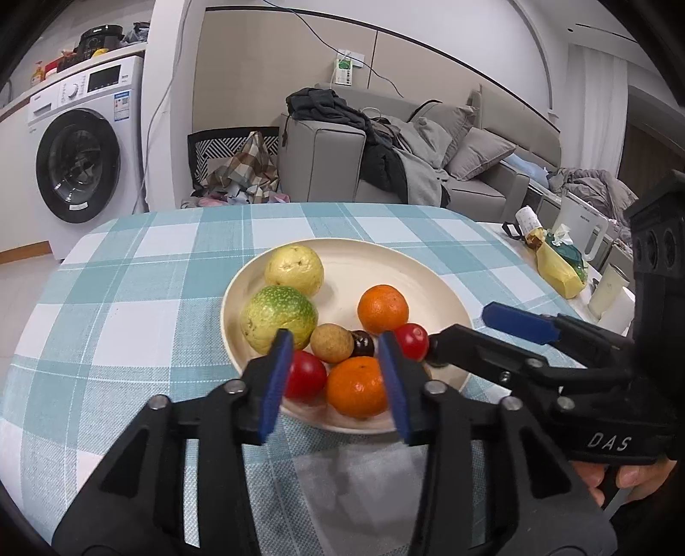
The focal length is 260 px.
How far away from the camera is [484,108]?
157.0 cm

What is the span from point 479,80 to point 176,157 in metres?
2.24

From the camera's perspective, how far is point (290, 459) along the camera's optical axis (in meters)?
0.12

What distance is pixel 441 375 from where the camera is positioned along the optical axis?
17.0cm

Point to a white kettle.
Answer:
(582, 226)

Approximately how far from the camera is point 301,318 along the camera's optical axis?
151mm

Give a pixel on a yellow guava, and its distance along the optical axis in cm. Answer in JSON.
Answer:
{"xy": [295, 269], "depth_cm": 19.0}

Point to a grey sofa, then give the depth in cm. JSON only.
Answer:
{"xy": [325, 158], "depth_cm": 81.6}

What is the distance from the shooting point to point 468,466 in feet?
0.14

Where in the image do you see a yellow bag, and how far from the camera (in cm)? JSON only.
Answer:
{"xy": [556, 269], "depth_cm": 45.6}

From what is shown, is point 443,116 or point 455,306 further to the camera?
point 443,116

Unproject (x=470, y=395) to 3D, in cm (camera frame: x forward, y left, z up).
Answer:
(16.5, -10.3, -9.7)

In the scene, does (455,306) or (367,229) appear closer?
(455,306)

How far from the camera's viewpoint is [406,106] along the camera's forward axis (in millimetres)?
1422

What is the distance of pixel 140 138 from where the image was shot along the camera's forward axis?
0.72m

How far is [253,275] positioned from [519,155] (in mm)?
2714

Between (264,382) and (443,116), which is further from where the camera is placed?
(443,116)

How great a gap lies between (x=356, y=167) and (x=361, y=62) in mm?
970

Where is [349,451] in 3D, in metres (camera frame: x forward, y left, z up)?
(0.128, -0.008, -0.107)

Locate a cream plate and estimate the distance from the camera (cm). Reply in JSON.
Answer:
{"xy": [428, 273], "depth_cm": 24.5}

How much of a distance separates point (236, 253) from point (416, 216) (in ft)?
1.00

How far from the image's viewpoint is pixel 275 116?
1.32 meters

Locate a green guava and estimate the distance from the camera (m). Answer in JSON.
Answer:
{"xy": [278, 315], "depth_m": 0.147}
